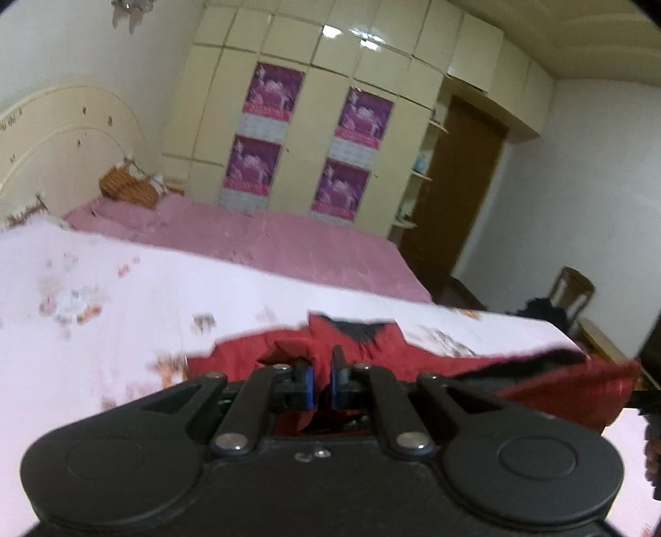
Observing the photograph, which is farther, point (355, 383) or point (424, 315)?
point (424, 315)

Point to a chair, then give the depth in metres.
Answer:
(572, 293), 1.823 metres

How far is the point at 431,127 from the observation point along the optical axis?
8.104 ft

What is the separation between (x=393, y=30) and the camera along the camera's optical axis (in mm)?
1791

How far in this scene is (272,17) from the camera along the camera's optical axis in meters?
1.678

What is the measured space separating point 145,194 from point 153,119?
68.1 cm

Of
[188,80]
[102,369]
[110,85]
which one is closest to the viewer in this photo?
[102,369]

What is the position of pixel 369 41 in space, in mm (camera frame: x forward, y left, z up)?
(1839, -341, 1849)

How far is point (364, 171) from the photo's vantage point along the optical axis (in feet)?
7.787

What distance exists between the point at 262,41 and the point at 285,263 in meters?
1.805

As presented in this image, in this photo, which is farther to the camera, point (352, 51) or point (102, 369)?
point (352, 51)

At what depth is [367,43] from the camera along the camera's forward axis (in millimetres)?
1849

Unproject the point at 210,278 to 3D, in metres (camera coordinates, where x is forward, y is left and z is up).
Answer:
(0.557, 0.218, 0.003)

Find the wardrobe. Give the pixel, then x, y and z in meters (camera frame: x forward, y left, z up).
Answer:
(313,123), at (2.150, 0.086, 1.198)

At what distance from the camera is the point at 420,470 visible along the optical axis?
5.2 centimetres

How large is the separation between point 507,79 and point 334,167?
192.8 cm

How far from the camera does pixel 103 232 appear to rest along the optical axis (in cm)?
105.3

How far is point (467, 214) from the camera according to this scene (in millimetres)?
3138

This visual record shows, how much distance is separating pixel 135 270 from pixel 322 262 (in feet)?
3.392
